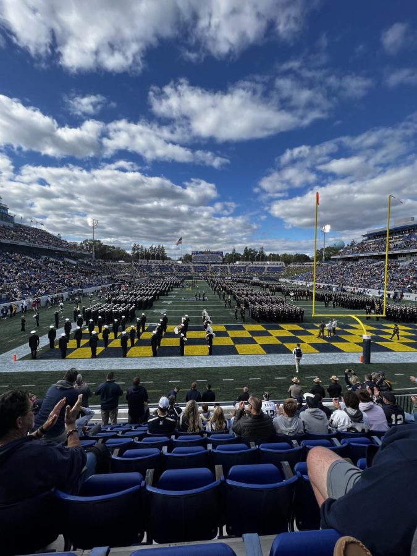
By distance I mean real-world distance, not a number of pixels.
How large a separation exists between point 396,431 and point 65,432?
346 centimetres

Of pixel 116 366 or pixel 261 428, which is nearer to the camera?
pixel 261 428

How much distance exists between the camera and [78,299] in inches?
1029

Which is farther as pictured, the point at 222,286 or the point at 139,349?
the point at 222,286

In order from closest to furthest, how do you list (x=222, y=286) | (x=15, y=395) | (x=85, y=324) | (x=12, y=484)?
(x=12, y=484), (x=15, y=395), (x=85, y=324), (x=222, y=286)

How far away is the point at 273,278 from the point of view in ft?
253

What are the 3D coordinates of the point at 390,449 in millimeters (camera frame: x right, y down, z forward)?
(829, 782, 1187)

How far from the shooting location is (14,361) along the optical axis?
11469 mm

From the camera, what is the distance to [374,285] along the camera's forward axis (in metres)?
42.9

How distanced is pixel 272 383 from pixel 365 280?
46.9m

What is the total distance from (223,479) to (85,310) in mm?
18970

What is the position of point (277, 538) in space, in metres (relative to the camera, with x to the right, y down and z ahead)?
(0.34, 1.28, 1.28)

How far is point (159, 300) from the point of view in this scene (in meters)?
31.2

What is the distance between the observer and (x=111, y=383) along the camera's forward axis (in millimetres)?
6305

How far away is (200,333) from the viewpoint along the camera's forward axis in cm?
1694

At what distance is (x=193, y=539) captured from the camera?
6.57ft

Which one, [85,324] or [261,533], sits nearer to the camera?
[261,533]

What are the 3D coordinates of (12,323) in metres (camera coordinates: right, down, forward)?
(-14.16, 3.28, 18.80)

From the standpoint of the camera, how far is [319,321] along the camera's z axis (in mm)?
20609

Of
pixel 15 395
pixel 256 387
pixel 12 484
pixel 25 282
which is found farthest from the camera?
pixel 25 282

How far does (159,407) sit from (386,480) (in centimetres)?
401

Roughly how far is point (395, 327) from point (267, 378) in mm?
10291

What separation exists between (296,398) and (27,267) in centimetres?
4492
